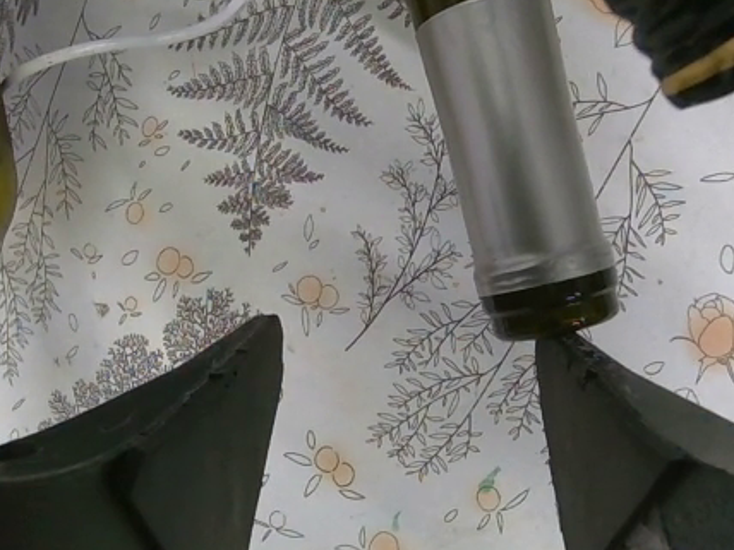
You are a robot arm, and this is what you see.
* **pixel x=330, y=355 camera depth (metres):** 0.24
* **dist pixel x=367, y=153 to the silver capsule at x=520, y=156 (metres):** 0.10
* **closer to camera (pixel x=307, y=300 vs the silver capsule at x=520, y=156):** silver capsule at x=520, y=156
